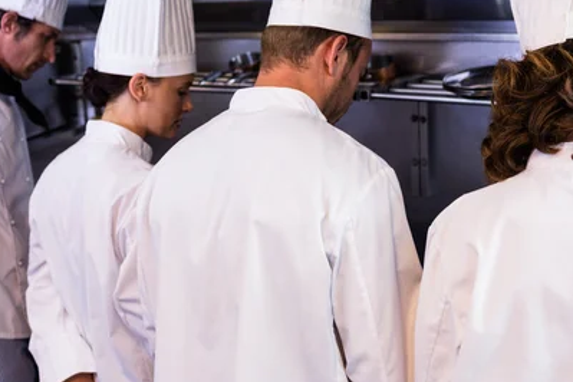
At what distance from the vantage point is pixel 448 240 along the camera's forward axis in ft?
3.30

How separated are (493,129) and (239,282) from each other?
1.34 ft

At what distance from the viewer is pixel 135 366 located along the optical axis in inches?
57.6

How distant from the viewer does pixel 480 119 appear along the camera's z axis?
203 centimetres

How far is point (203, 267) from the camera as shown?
1.18 meters

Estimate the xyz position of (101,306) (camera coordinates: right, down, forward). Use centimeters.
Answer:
(-32, 20, 143)

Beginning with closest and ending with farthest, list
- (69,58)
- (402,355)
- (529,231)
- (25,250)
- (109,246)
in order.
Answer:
(529,231) < (402,355) < (109,246) < (25,250) < (69,58)

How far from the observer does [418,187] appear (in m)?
2.13

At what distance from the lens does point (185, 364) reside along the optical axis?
4.01ft

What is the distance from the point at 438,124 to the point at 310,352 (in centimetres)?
108

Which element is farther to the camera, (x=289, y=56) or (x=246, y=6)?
(x=246, y=6)

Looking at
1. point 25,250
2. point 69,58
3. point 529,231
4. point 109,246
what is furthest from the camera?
point 69,58

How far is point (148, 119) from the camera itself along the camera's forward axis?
158cm

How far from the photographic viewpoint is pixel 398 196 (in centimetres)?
117

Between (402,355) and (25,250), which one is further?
(25,250)

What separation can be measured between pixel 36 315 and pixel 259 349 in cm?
63

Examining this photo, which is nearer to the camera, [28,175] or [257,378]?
[257,378]

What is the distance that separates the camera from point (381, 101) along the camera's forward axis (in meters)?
2.17

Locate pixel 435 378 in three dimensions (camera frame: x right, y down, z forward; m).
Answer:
(0.20, 0.25, 1.06)

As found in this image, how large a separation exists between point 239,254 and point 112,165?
0.42m

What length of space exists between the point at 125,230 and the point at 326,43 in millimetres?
467

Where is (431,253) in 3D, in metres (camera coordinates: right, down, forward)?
(0.19, 0.08, 1.04)

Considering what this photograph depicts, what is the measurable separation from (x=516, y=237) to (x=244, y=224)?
0.38 meters
